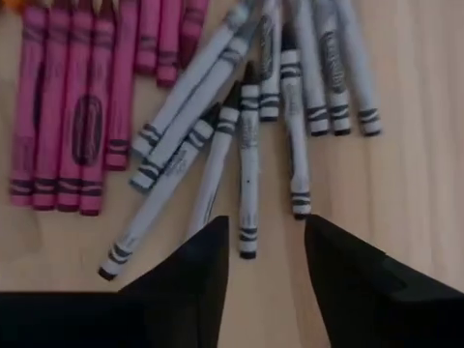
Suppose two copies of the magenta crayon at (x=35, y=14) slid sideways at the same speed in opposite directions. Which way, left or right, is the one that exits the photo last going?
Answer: Right.
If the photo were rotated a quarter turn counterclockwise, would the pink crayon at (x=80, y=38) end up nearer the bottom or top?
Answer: Bottom.
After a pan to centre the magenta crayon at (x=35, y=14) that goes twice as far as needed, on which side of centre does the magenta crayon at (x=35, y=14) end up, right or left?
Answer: Right.
